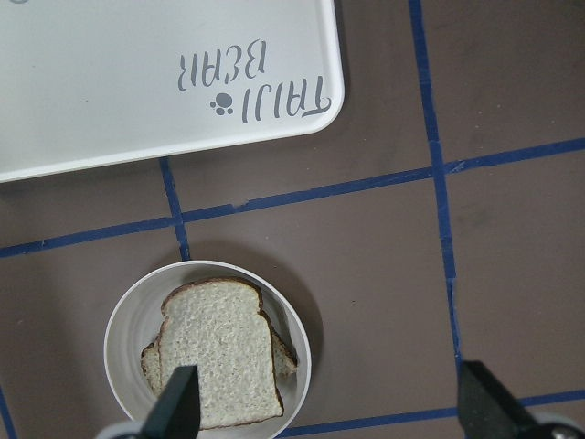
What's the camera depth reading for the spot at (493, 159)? 374 millimetres.
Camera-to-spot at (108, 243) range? 413 millimetres.
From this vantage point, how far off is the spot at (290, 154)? 385 millimetres.
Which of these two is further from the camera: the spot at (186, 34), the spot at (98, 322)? The spot at (98, 322).
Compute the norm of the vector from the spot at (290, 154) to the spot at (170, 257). 155 millimetres.
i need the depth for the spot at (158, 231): 408 millimetres.
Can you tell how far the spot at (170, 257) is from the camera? 412 millimetres.
